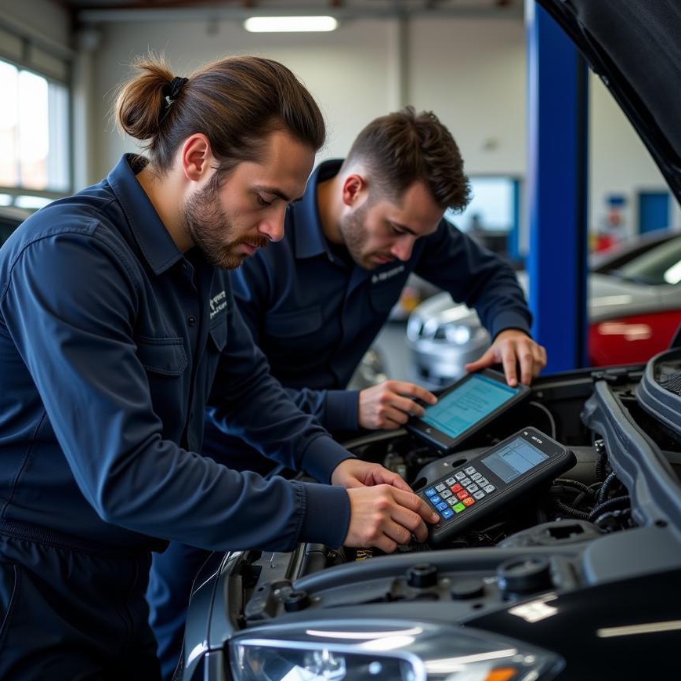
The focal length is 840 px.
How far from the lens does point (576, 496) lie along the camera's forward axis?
1.39 metres

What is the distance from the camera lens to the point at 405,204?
1885 mm

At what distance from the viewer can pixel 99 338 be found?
42.0 inches

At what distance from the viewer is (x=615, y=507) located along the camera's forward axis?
3.98 feet

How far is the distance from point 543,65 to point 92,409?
272 cm

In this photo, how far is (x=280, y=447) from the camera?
1.60 meters

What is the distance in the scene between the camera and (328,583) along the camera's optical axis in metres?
1.05

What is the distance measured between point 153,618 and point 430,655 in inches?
47.3

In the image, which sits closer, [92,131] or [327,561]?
[327,561]

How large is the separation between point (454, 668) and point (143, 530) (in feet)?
1.51

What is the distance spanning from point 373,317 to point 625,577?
1364 millimetres

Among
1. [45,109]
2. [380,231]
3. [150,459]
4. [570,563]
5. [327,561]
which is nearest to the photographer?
[570,563]

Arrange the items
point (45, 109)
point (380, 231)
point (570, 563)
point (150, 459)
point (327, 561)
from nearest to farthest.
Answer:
1. point (570, 563)
2. point (150, 459)
3. point (327, 561)
4. point (380, 231)
5. point (45, 109)

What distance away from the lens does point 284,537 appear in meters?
1.13

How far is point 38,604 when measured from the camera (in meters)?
1.21

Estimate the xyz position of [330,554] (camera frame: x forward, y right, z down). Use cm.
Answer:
(130, -2, 33)

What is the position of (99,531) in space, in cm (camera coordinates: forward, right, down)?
(126, -36, 29)

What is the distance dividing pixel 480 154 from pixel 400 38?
2158 mm

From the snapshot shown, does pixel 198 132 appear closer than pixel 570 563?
No

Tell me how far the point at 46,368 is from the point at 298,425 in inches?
24.7

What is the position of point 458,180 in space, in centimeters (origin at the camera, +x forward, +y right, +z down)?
(191, 27, -37)

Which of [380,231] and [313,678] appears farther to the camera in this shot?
[380,231]

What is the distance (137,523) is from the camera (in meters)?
1.08
